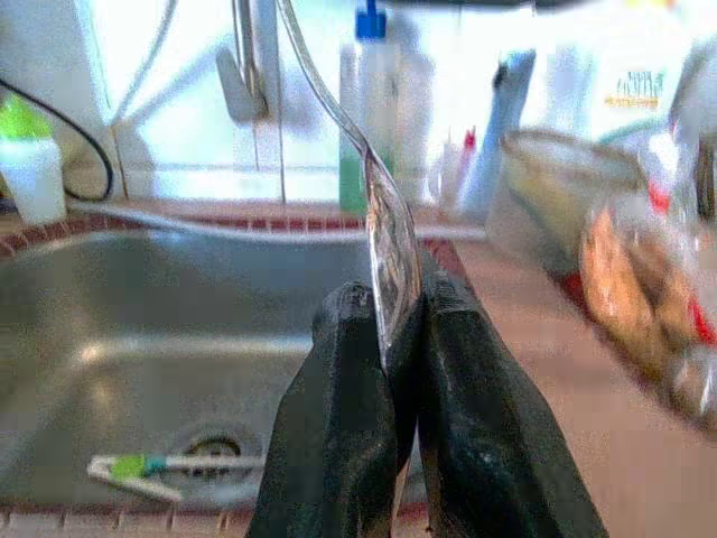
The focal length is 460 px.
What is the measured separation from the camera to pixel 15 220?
17.84 inches

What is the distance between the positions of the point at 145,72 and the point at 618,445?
1.750 ft

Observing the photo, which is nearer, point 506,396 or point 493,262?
point 506,396

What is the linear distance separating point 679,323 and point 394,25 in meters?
0.384

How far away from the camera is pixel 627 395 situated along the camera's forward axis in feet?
0.768

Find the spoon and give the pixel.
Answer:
[385, 225]

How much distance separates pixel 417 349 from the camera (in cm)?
7.3

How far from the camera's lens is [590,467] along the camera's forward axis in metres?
0.191

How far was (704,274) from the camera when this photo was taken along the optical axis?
25.4cm

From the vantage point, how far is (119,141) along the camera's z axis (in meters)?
0.514

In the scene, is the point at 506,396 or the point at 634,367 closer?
the point at 506,396

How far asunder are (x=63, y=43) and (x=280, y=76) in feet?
0.751

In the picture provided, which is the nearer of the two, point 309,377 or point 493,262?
point 309,377

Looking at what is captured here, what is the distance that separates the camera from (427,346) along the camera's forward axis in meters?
0.071

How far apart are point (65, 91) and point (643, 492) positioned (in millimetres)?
603

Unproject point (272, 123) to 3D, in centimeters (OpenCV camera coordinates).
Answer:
(-9.8, -15.7, 51.2)

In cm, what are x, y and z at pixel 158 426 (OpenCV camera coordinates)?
(-18.9, 15.4, 42.4)

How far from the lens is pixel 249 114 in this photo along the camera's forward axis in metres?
0.440
